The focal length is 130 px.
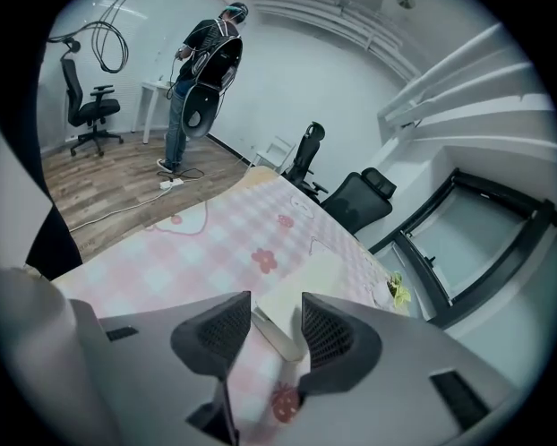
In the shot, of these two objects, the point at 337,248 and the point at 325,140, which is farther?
the point at 325,140

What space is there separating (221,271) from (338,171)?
2.258m

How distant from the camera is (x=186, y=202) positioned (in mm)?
1137

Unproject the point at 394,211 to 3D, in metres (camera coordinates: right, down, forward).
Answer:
(1.073, -0.107, 1.025)

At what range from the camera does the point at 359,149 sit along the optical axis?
171.8 centimetres

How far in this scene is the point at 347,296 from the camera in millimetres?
214

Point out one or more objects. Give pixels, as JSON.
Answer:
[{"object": "glasses case", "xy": [293, 304]}]

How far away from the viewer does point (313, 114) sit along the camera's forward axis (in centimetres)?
171.1

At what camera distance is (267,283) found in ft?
0.494

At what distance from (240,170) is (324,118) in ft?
5.145

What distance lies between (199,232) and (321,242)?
247 mm

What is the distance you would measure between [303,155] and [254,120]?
4.308 ft

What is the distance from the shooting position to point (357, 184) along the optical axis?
1154 millimetres

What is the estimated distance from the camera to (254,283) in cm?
14.2

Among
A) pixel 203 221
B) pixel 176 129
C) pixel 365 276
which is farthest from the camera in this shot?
pixel 176 129

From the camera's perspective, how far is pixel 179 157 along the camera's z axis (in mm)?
1233

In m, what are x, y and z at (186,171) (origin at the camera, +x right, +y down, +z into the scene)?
(-1.110, -0.628, 1.397)

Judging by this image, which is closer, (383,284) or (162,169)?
(383,284)
